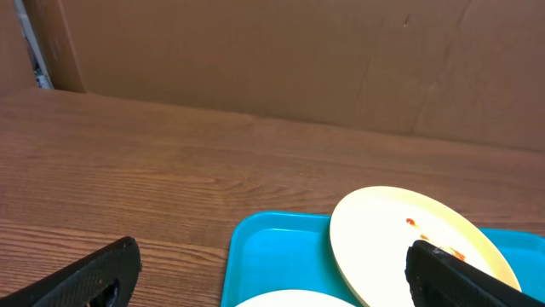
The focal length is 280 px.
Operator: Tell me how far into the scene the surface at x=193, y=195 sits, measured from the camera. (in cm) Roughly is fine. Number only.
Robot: 36
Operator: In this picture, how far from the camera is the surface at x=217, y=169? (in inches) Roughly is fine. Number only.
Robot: 16
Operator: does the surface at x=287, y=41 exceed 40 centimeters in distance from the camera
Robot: Yes
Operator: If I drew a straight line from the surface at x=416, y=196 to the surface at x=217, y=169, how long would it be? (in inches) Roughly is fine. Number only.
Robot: 11
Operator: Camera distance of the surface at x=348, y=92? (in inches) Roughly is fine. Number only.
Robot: 23
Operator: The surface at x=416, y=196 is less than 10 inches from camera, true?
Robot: No
